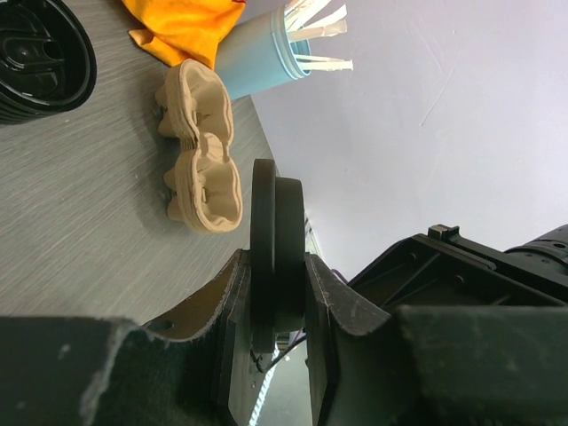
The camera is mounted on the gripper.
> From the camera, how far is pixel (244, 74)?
I'd say 530 millimetres.
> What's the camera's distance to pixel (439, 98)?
That's 662 millimetres.
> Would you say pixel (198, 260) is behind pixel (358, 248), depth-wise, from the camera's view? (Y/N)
N
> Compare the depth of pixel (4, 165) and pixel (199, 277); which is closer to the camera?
The nearer one is pixel (4, 165).
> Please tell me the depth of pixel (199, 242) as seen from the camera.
Pixel (199, 242) sits about 490 millimetres away.
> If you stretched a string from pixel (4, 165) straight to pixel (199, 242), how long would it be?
I'd say 249 millimetres.
